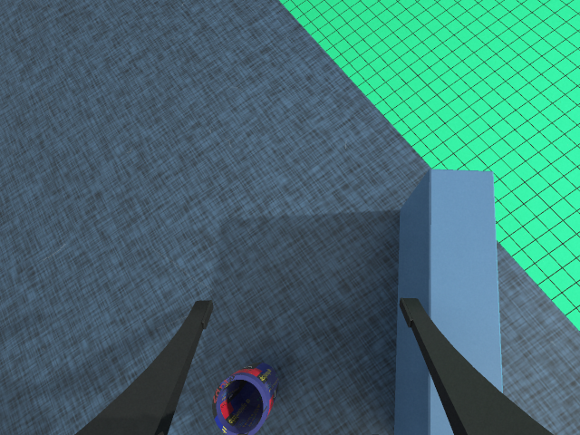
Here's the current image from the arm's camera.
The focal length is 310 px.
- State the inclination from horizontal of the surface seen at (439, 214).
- approximately 0°
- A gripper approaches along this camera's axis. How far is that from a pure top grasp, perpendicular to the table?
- approximately 16°
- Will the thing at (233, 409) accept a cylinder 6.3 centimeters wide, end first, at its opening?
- no
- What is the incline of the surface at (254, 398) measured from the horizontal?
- approximately 0°
